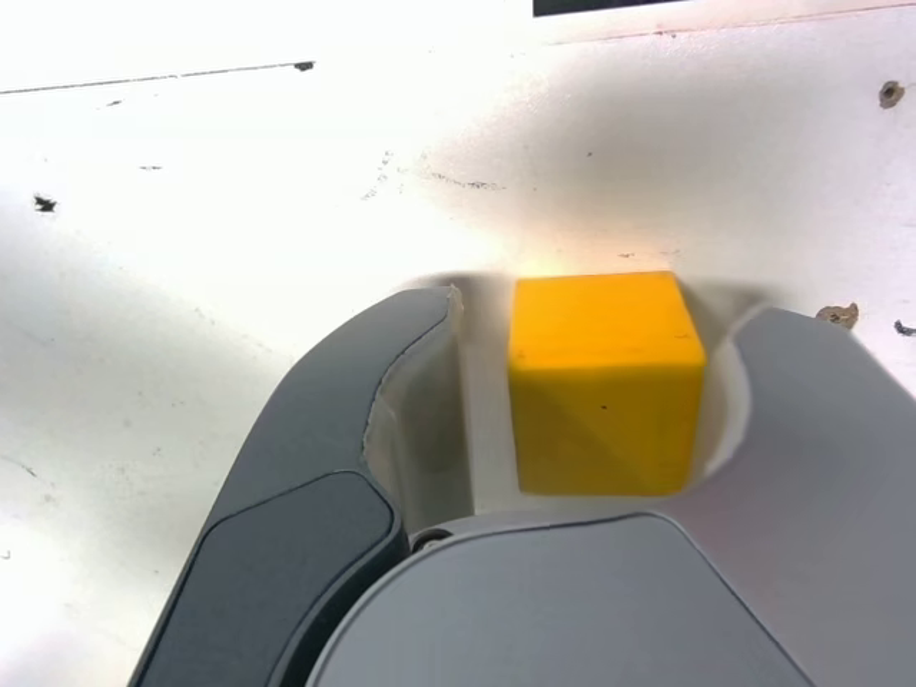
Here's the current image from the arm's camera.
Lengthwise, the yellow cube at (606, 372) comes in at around 5.4 cm.
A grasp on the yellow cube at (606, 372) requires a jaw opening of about 3.7 cm.
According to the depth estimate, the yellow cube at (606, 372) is 11.1 cm from the camera.
